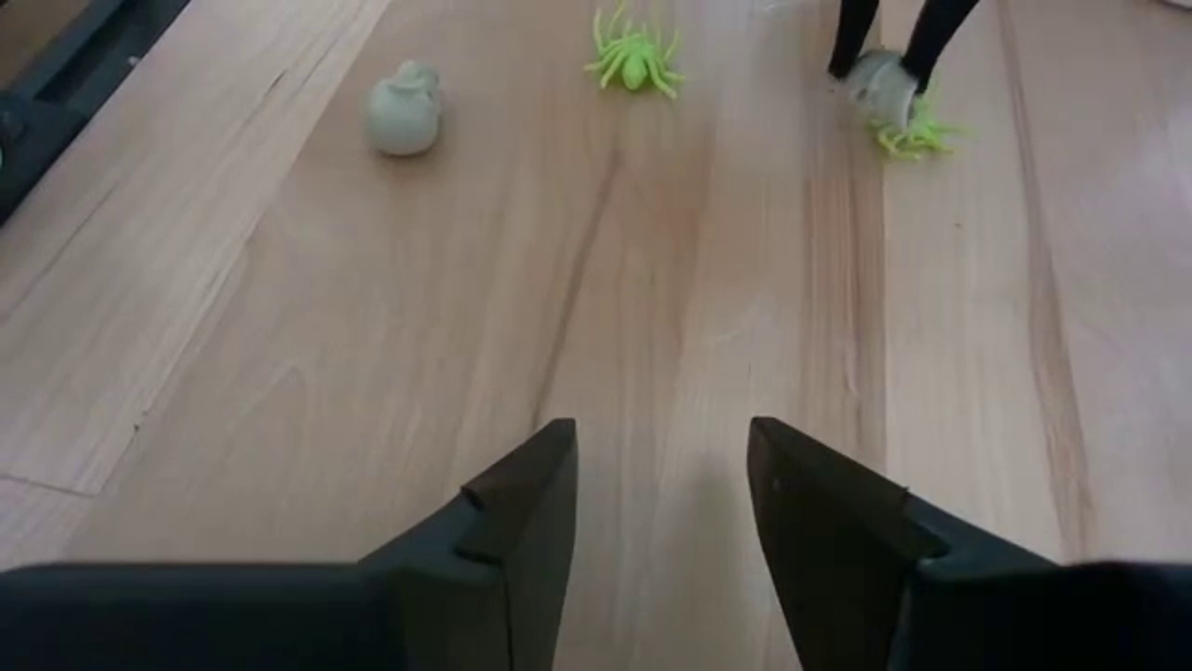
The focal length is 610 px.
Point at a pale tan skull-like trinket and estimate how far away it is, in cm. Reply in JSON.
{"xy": [401, 109], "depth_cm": 13.6}
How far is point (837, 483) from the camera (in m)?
0.077
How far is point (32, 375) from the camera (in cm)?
11.0
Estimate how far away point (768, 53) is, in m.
0.178
